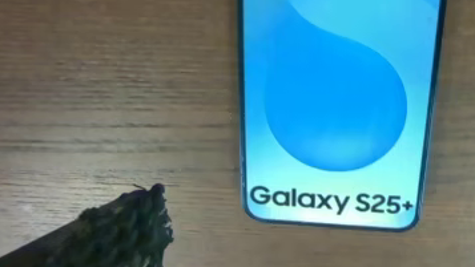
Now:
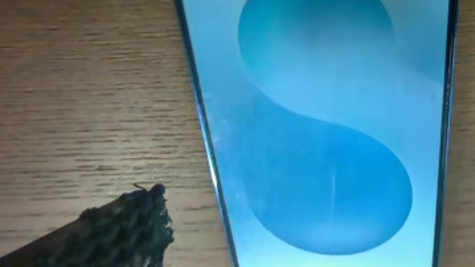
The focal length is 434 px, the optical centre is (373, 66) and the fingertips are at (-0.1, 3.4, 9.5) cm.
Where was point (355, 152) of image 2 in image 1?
[363, 69]
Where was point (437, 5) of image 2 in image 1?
out of view
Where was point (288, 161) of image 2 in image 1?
[306, 73]
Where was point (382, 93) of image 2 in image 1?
[389, 15]
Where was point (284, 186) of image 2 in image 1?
[301, 97]
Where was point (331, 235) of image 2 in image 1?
[333, 151]
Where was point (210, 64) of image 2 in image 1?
out of view
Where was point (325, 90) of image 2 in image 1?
[345, 9]
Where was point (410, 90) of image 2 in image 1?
[412, 14]
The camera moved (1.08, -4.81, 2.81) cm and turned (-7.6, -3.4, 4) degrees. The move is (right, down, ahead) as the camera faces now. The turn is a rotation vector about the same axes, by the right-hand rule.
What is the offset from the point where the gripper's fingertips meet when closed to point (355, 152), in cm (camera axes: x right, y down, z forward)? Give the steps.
In image 1: (363, 69)
Lens distortion: small
Without the rotation = (363, 69) rotated by (7.6, 3.4, -4) degrees = (387, 11)
Parallax in y = 11 - 152 = -141 px
Pixels from centre = 11 - 66 = -55 px
Depth = (focal length * move down - pixels from centre * move ahead) / parallax = (434 * (-4.81) - (-55) * 2.81) / (-141) = (-2087.54 - (-154.55)) / (-141) = -1932.99 / (-141) = 13.7 cm
Right of the camera = (x - centre x) * depth / focal length = (355 - 373) * 13.7 / 434 = -0.6 cm
Down from the camera = (y - centre y) * depth / focal length = (152 - 66) * 13.7 / 434 = 2.7 cm
Offset = (right, down, depth) - fingertips = (-0.6, 2.7, 13.7) - (-0.1, 3.4, 9.5) = (-0.5, -0.7, 4.2) cm
Between the fingers? no
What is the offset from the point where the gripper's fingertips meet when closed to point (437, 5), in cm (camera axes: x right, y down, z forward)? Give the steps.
In image 1: out of view, so can't triangulate
Estimated depth ~ 11.4 cm
Right of the camera = (x - centre x) * depth / focal length = (437 - 373) * 11.4 / 434 = 1.7 cm
Down from the camera = (y - centre y) * depth / focal length = (5 - 66) * 11.4 / 434 = -1.6 cm
Offset = (right, down, depth) - fingertips = (1.7, -1.6, 11.4) - (-0.1, 3.4, 9.5) = (1.8, -5.0, 1.9) cm
Between the fingers? no
